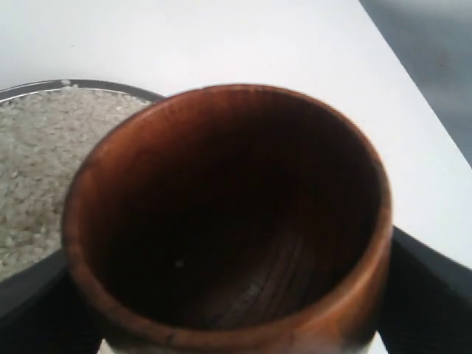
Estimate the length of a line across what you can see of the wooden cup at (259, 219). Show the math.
True size ~ 6.9 cm
Edges: (63, 219), (391, 219)
Size in pixels = 391 - 63 = 328 px
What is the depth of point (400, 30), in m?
0.649
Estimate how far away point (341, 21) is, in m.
0.441
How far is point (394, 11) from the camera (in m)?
0.643
